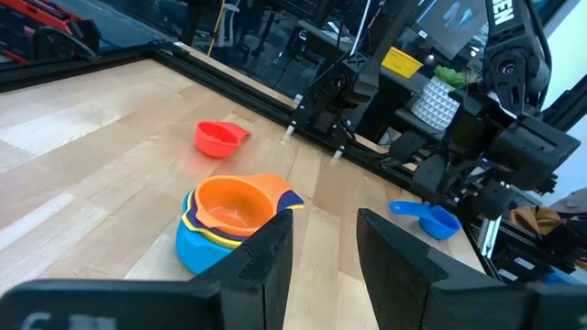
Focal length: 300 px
Give me the side offset to the orange cup located at (x=239, y=201), measured from the fingertips.
(1) 68 millimetres right
(2) 68 millimetres left
2
How far to go forward till I'm level with the orange cup located at (x=239, y=201)?
(1) 88 millimetres
(2) 45 millimetres
(3) 173 millimetres
(4) 338 millimetres
3
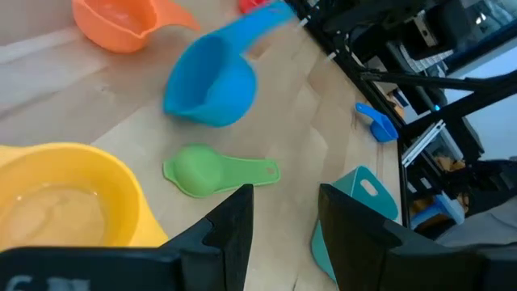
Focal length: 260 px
Give me the side offset to the orange cup located at (x=124, y=33), measured from the fingertips.
(1) 140 millimetres left
(2) 140 millimetres right
1
How far to go forward till I'm level with the light blue cup located at (x=191, y=103)?
(1) 287 millimetres
(2) 161 millimetres
(3) 511 millimetres
2
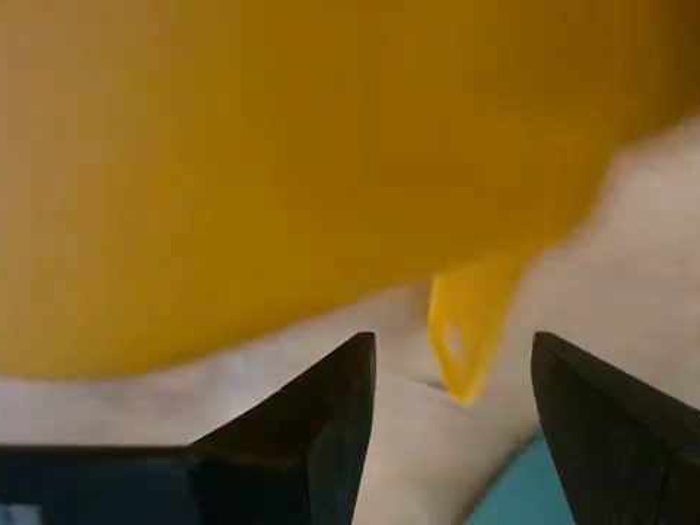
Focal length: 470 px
Give me the side offset to the yellow measuring cup, measured from the fingertips.
(1) 48 millimetres left
(2) 48 millimetres right
1
